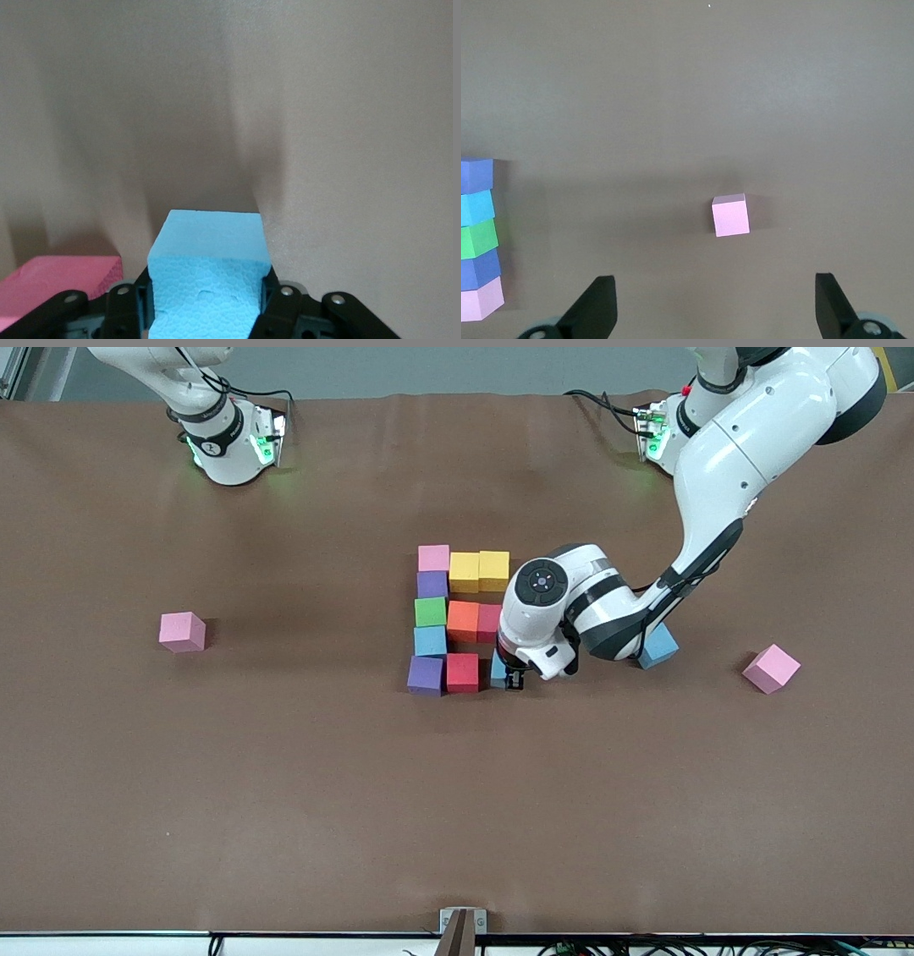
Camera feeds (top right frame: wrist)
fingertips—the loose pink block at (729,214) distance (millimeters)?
~443 millimeters.
